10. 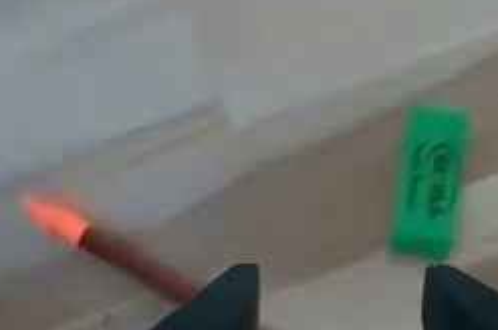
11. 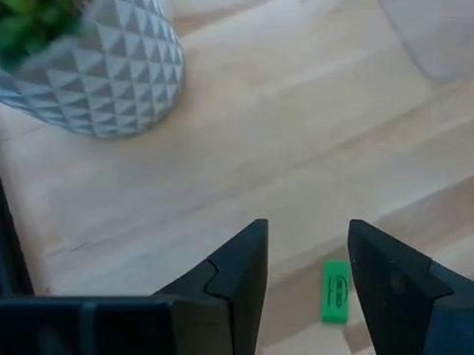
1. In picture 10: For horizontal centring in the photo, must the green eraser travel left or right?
left
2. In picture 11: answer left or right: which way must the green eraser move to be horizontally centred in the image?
left
